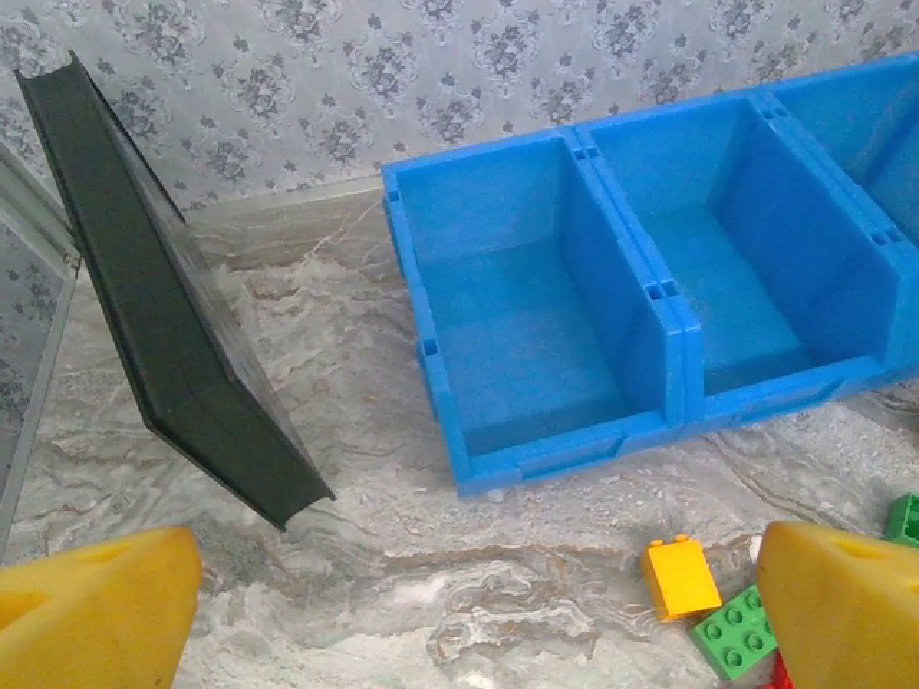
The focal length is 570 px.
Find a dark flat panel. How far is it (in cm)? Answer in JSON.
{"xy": [158, 316], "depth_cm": 28.5}
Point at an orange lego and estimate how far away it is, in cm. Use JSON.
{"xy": [679, 576], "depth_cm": 33.3}
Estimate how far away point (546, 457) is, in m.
0.357
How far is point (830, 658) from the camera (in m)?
0.075
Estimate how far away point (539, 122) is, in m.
0.597
